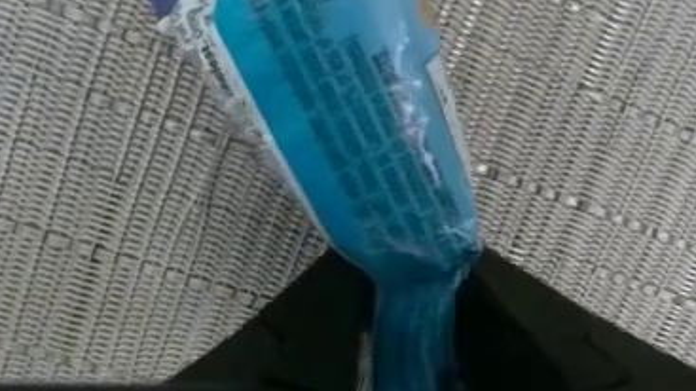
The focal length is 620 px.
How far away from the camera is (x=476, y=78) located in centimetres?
10.8

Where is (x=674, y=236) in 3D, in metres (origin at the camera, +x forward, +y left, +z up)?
(0.126, -0.067, -0.008)

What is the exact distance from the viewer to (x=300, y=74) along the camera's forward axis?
79mm

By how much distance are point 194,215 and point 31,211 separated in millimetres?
26

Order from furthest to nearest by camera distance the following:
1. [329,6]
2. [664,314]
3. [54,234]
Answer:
[664,314]
[54,234]
[329,6]

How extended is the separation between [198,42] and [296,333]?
0.130ft

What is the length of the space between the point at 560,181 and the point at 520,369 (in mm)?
53

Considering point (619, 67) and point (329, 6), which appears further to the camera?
point (619, 67)

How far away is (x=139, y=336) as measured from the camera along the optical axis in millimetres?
110

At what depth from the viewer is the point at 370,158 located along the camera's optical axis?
0.083 metres

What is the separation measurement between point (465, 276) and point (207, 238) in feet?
0.147

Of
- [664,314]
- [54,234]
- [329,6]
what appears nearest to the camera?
[329,6]

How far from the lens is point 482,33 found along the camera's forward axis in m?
0.106

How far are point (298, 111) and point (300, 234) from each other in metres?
0.034

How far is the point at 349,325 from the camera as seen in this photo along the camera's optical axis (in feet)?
0.271

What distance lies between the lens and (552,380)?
65 mm

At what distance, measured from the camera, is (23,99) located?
9.5cm

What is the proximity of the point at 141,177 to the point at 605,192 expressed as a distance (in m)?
0.087

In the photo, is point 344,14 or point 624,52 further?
point 624,52

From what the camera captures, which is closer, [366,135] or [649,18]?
[366,135]

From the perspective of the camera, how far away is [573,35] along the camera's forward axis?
0.109 metres

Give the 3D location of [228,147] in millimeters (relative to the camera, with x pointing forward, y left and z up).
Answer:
(104, 20, 8)

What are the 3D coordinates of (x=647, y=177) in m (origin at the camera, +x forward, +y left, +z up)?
(0.121, -0.060, 0.004)
